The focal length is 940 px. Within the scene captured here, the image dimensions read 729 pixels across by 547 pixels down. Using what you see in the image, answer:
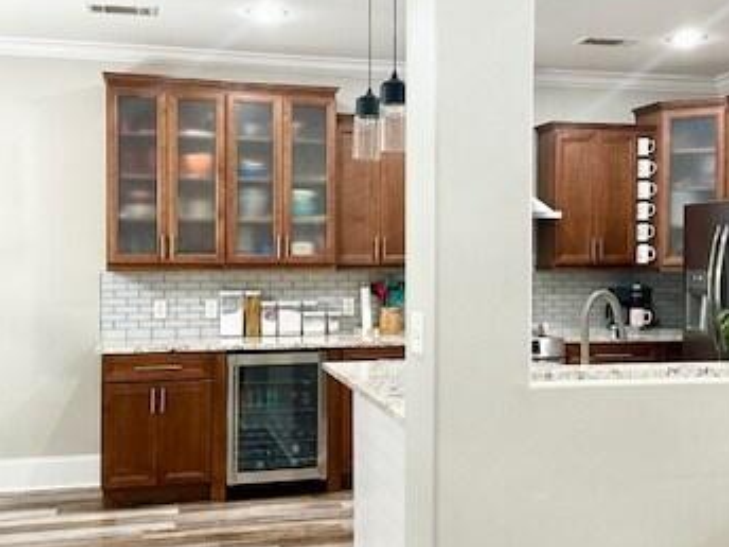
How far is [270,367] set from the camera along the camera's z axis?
5.63 meters

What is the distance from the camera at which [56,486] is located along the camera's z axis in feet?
19.4

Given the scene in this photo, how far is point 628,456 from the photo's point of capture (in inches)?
103

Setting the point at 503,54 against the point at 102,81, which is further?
the point at 102,81

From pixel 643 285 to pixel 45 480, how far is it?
14.0ft

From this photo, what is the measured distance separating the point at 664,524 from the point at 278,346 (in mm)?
3314

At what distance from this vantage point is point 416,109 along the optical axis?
265 cm

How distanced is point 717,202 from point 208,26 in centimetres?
319

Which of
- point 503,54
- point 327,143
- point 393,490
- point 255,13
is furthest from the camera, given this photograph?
point 327,143

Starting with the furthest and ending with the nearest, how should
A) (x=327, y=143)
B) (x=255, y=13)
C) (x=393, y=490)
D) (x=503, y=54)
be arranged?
(x=327, y=143) → (x=255, y=13) → (x=393, y=490) → (x=503, y=54)

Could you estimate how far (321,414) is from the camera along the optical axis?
5.66 metres

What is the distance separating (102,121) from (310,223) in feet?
4.72

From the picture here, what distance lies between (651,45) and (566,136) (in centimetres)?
92

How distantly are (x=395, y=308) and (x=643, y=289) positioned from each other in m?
1.87

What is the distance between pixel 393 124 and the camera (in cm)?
415

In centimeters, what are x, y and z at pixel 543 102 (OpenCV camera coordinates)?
(127, -121, 662)

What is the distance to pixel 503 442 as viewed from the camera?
2.54 meters

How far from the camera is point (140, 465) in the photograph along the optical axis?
5.41 m

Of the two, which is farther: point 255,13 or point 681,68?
point 681,68

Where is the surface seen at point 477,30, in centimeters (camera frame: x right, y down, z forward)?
(30, -65, 248)

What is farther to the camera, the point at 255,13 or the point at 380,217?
the point at 380,217

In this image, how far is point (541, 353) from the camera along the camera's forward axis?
6.11 metres

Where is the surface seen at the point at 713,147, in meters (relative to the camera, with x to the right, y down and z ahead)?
(2.35, -0.85, 6.25)
